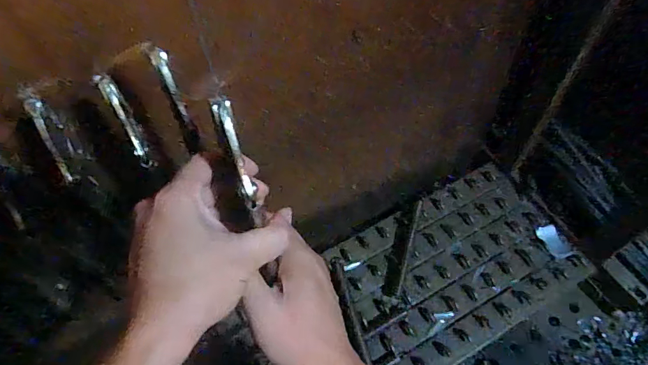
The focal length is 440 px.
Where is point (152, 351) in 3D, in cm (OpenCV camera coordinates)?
(-10.3, 10.1, 26.3)

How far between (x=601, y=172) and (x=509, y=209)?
179mm

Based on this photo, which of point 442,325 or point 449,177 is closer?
point 442,325

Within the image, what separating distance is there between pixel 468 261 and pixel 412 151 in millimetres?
243

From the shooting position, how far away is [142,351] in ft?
0.85

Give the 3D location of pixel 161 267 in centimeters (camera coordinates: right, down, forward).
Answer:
(-10.2, 5.3, 27.4)

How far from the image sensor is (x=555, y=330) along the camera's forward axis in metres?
0.80

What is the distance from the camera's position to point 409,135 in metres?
0.91

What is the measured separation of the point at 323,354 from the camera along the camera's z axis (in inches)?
12.63

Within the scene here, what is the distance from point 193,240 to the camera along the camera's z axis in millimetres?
284

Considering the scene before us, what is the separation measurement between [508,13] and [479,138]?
0.797 ft

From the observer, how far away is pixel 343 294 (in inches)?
31.06

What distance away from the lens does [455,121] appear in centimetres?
90.8

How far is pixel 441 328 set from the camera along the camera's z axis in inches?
29.88

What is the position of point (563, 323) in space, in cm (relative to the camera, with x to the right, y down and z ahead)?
(44.2, 26.0, 80.8)

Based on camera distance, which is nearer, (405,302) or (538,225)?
(405,302)

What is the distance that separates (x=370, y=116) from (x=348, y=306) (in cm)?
37.5

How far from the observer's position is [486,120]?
35.23 inches

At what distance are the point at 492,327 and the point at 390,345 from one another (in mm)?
191

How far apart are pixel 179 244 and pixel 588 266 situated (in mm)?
816
